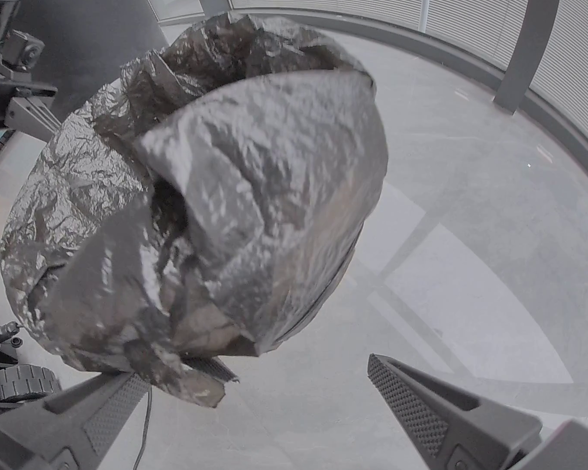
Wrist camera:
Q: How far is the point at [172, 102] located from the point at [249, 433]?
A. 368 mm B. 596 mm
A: A. 368 mm
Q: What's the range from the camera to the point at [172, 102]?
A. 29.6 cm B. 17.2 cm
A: B. 17.2 cm
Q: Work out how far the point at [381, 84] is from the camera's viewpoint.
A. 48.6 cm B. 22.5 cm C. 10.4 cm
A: A. 48.6 cm
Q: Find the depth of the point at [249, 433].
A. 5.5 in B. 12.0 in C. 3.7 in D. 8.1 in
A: D. 8.1 in
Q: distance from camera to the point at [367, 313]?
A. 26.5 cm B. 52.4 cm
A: A. 26.5 cm
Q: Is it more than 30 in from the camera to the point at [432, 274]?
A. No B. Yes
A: A. No
